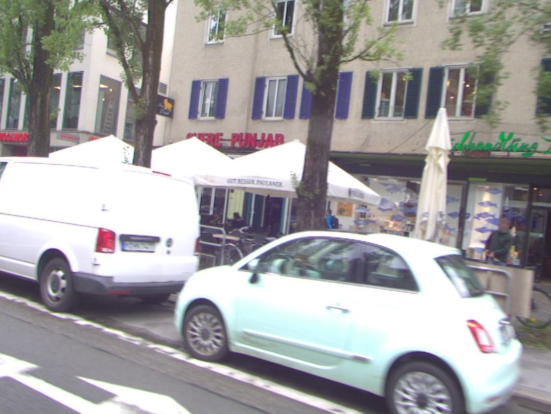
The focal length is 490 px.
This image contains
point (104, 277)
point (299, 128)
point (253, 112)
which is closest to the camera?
point (104, 277)

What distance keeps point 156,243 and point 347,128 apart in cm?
1219

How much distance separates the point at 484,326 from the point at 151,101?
11.5m

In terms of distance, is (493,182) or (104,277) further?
(493,182)

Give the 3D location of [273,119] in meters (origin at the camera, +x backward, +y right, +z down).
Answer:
(-19.40, -0.08, -3.30)

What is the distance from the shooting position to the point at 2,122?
3032cm

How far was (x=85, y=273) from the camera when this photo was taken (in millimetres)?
6036

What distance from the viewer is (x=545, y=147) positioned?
13893 mm

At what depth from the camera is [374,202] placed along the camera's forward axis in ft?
46.4

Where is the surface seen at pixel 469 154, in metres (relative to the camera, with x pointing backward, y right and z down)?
(-14.94, 5.95, -1.56)

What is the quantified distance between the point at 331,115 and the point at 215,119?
1109 centimetres

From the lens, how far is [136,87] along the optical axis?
13742mm

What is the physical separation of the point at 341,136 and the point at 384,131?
165 cm

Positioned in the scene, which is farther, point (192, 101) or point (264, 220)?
point (192, 101)

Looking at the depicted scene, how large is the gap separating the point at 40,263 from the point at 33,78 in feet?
38.4

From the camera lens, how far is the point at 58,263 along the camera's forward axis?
633cm

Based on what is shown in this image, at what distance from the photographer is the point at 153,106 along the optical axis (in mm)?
13640

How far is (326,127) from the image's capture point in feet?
34.7

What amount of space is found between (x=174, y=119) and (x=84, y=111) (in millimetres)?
6702

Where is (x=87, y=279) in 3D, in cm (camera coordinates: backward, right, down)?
(-597, -227, 85)

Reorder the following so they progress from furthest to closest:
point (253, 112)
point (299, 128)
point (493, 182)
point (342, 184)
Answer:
1. point (253, 112)
2. point (299, 128)
3. point (493, 182)
4. point (342, 184)

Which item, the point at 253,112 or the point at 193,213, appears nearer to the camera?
the point at 193,213

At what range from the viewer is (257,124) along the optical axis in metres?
19.8
